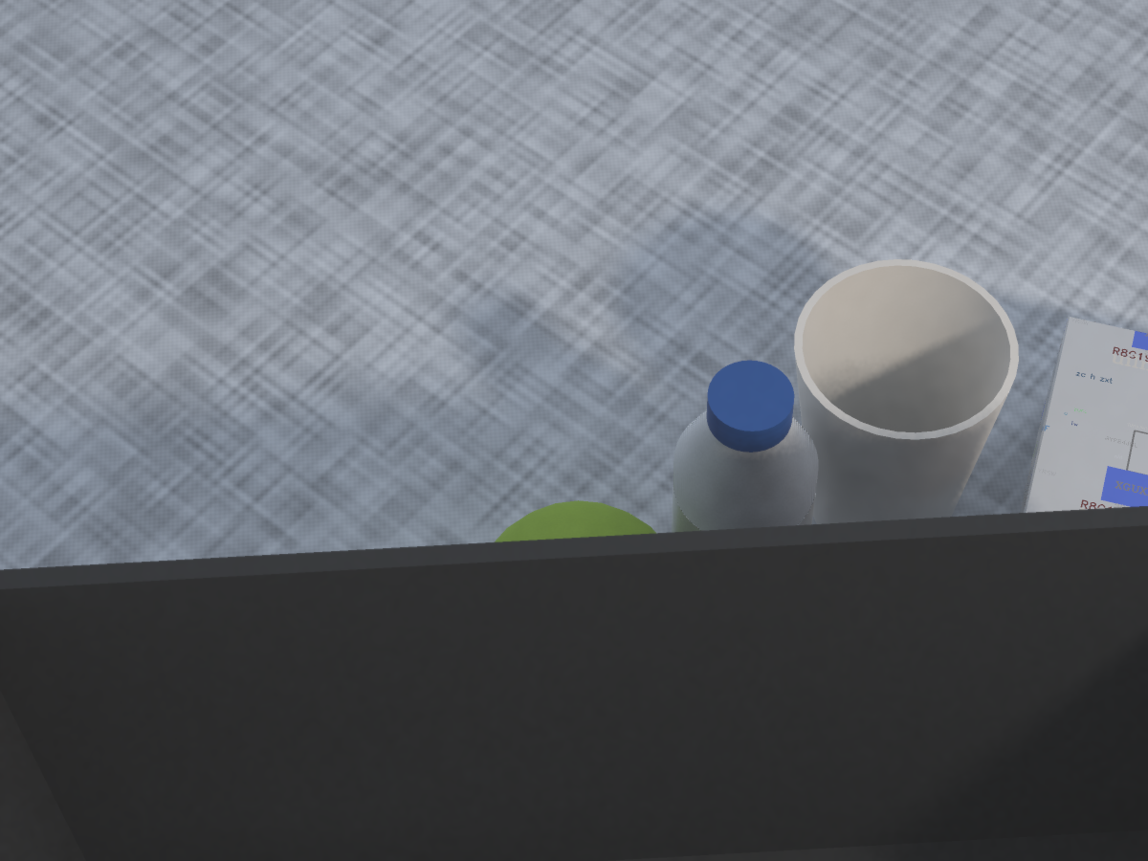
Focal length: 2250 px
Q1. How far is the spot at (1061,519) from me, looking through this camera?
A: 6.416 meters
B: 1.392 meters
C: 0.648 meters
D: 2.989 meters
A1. C

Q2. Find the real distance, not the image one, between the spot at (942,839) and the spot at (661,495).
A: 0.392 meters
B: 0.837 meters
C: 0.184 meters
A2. C

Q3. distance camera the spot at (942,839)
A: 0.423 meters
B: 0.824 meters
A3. B

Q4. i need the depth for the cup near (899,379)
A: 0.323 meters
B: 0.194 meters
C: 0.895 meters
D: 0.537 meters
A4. C

